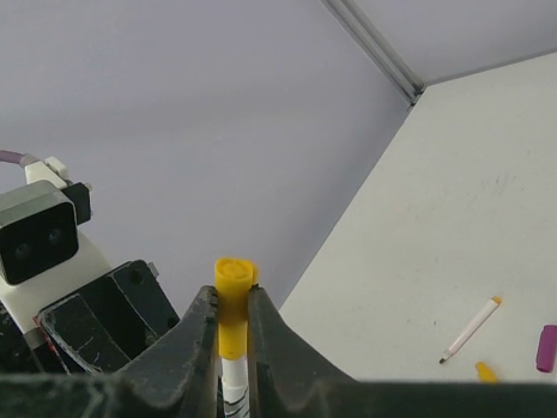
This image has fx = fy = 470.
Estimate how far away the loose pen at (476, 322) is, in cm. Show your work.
Real span ~ 8.9 cm
Edges: (439, 363), (499, 297)
Span in pixels = sqrt((499 - 439)**2 + (363 - 297)**2) = 89 px
Distance = focal length * real span / span in pixels = 470 * 8.9 / 89 = 47.0 cm
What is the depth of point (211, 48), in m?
0.756
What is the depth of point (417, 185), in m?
0.690
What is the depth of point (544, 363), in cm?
39.2
